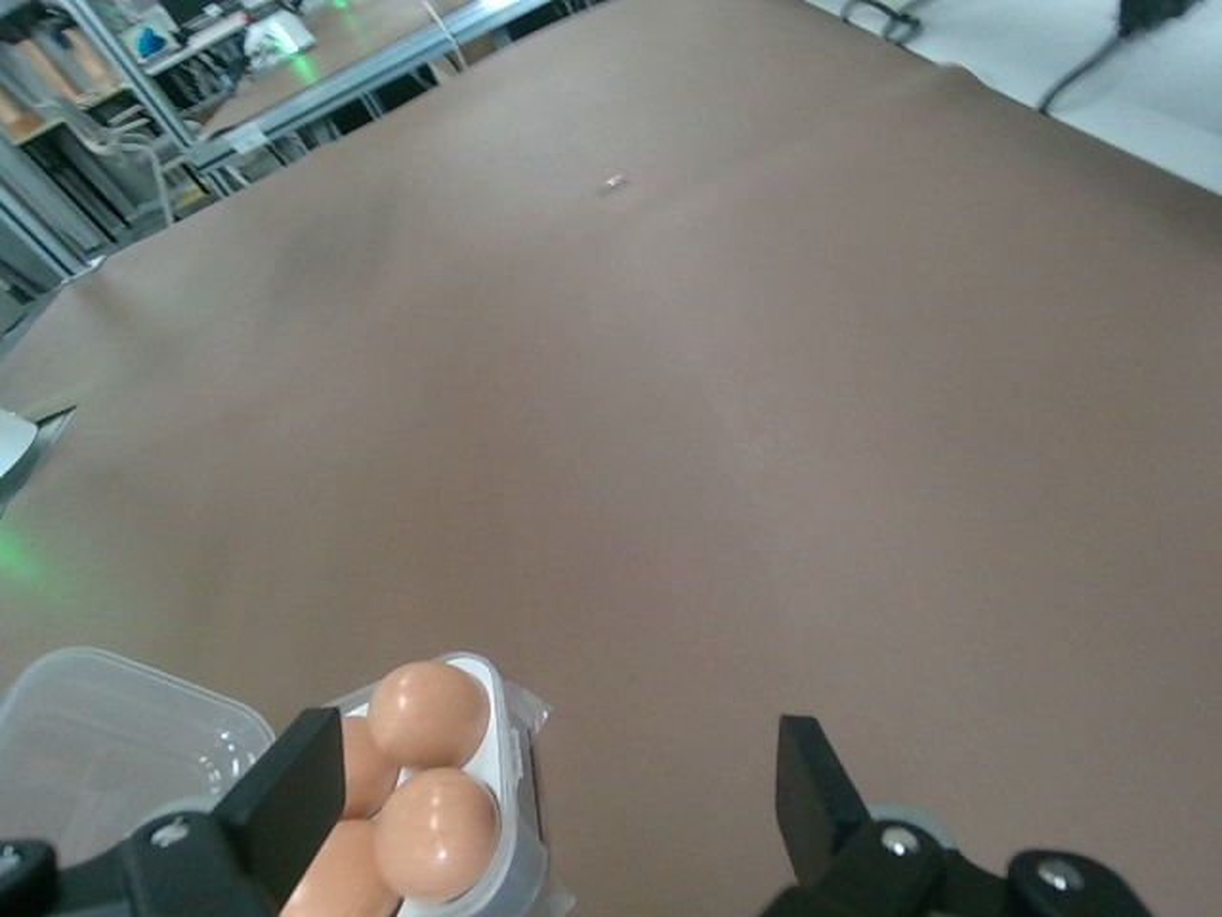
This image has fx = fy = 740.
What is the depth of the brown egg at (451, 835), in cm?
24.9
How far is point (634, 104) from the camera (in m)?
0.79
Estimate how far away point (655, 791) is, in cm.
27.6
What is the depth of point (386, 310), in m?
0.66
